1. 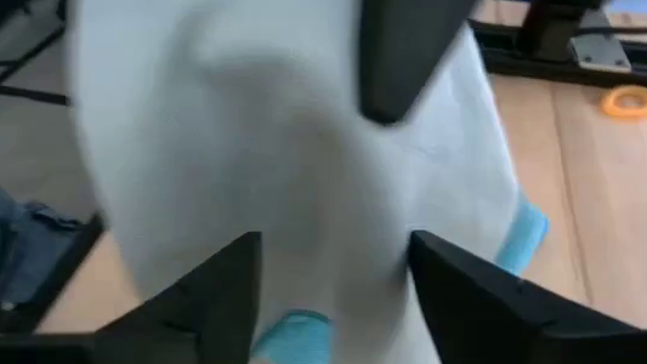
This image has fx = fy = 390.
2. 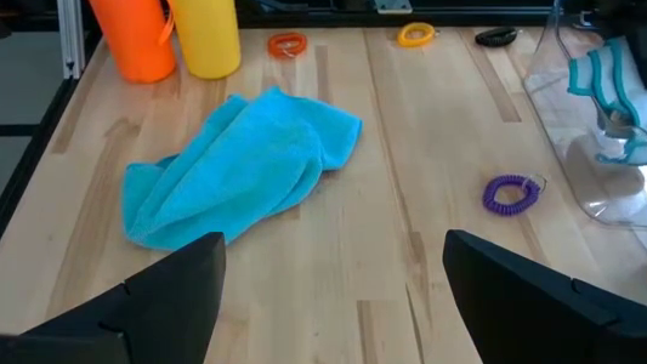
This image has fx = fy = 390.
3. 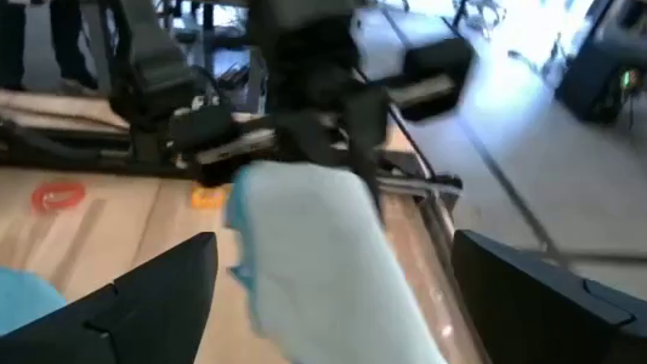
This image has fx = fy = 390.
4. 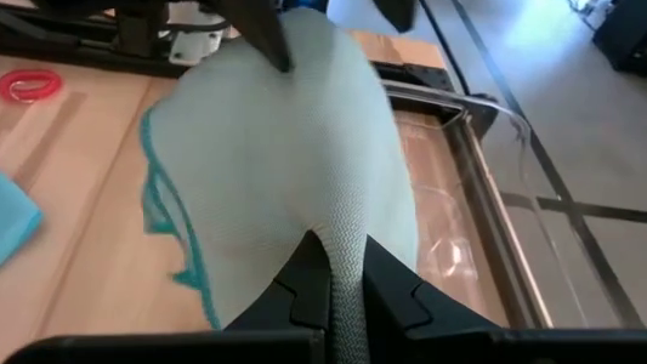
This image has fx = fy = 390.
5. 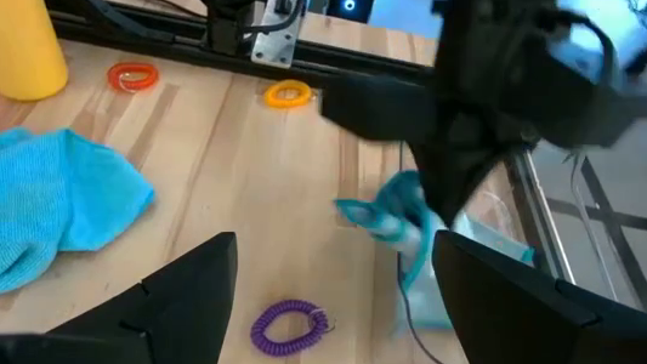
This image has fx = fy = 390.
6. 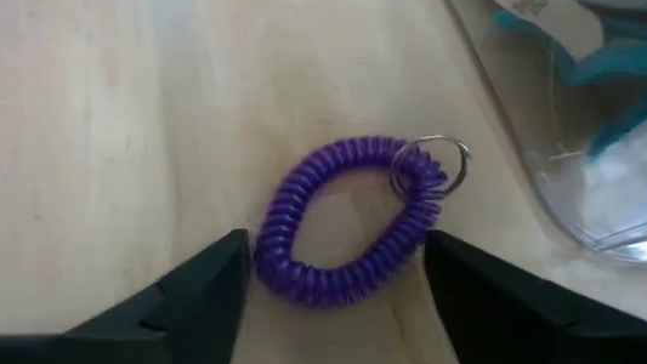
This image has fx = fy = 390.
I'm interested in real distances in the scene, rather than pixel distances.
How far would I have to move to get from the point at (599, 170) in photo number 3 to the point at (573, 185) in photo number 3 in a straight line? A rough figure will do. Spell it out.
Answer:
Thirty-three centimetres.
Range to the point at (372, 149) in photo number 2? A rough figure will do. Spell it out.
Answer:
Forty-three centimetres.
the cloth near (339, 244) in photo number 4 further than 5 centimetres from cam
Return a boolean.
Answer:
True
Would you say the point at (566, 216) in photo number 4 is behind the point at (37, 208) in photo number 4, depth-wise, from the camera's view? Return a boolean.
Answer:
True
